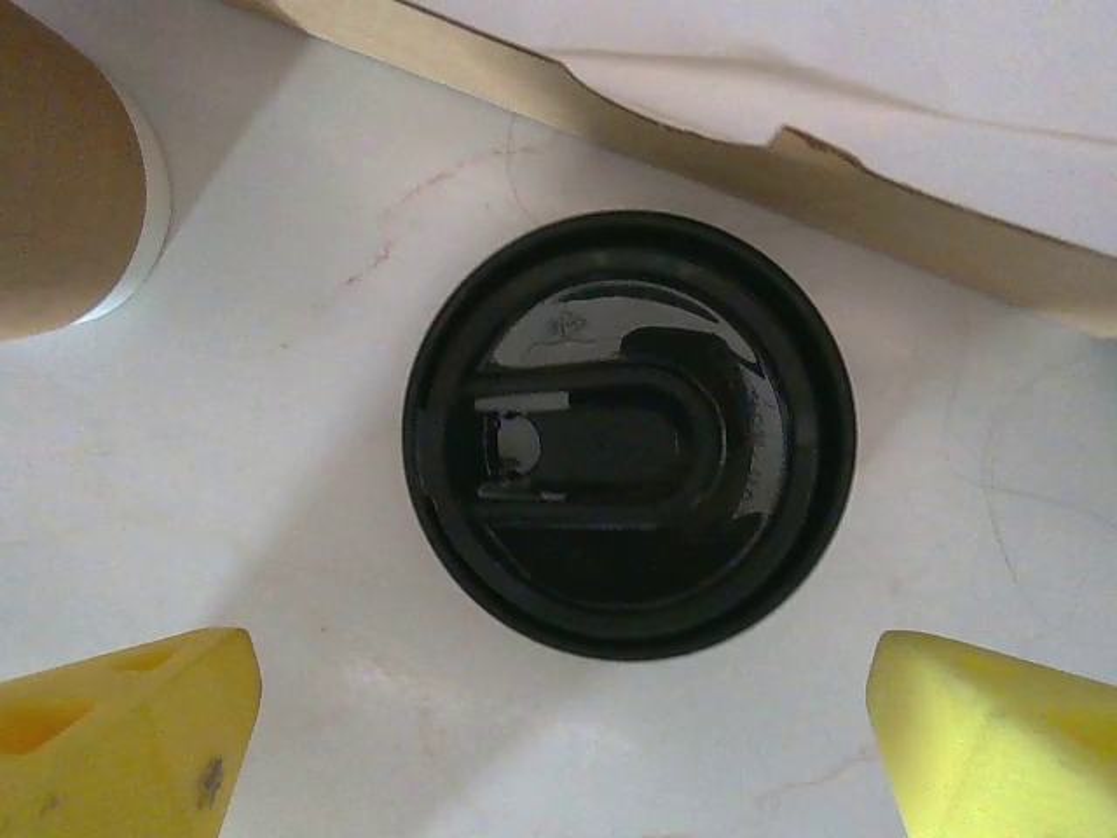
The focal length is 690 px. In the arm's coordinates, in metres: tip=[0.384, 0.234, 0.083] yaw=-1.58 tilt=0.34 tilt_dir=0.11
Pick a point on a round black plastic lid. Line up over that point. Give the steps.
Round black plastic lid: at (629, 433)
Spot straight below the gripper: (573, 553)
Gap right in the picture: about 0.011 m
Gap up in the picture: about 0.025 m
Picture right, in the arm's axes = (cos(yaw), sin(yaw)) = (cos(-1.58), sin(-1.58)) = (-0.009, -1.000)
Picture up, in the arm's axes = (-sin(yaw), cos(yaw)) = (1.000, -0.009)
Move = gap right * picture right + gap up * picture up = 0.011 * (-0.009, -1.000) + 0.025 * (1.000, -0.009) = (0.025, -0.011) m
Goal = tip + move = (0.384, 0.234) + (0.025, -0.011) = (0.409, 0.223) m
Length of the move = sqrt(0.025^2 + (-0.011)^2) = 0.027 m
Lined up before the move (within 0.02 m)? 0.027 >= 0.02, so no
